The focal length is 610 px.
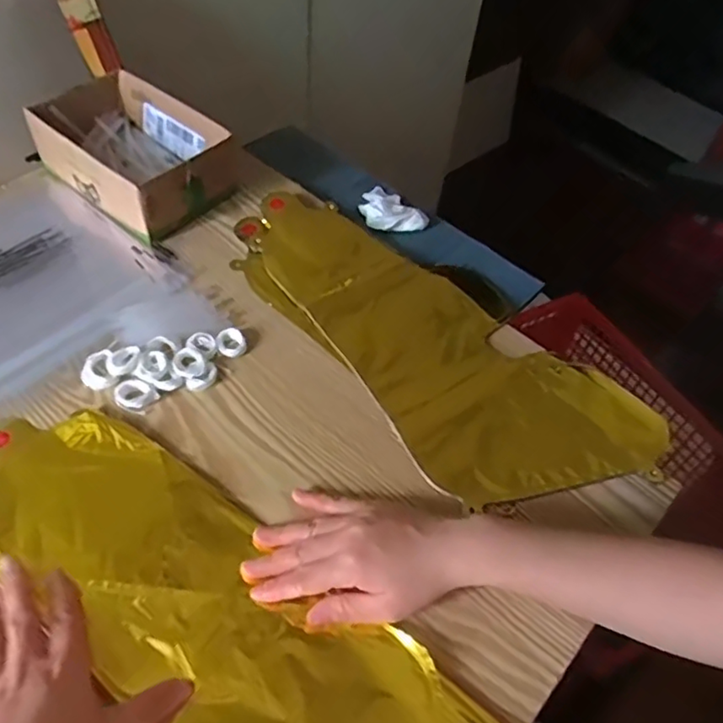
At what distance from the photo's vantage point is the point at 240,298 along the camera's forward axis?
583 millimetres

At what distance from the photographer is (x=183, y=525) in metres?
0.437

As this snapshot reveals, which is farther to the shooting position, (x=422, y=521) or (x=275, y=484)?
(x=275, y=484)

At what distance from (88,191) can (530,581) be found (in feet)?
1.861

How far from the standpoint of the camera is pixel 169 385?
0.509m

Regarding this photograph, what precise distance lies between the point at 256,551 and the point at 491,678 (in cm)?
17.9

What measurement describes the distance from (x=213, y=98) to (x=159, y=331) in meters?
0.656

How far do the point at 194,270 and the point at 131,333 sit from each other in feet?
0.311

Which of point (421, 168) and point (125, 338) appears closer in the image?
point (125, 338)

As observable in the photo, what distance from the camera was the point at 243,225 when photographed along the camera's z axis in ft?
2.135

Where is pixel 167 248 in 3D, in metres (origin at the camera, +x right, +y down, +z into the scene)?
(-0.200, -0.117, 0.624)

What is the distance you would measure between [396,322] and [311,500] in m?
0.202

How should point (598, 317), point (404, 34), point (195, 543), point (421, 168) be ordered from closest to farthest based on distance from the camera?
point (195, 543), point (598, 317), point (404, 34), point (421, 168)

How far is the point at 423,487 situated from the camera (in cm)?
47.5

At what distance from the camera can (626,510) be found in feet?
1.561

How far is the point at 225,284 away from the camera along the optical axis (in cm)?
59.2

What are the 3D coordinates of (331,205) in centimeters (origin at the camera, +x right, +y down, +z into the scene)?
(-3.3, -17.2, 66.6)

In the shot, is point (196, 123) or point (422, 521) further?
point (196, 123)

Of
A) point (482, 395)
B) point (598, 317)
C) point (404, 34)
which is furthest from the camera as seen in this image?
point (404, 34)

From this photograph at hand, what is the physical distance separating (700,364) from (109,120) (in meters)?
1.713

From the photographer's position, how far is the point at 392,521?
0.417m

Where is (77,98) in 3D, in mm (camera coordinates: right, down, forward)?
(-314, -291, 670)

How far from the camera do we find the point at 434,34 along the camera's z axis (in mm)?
1378
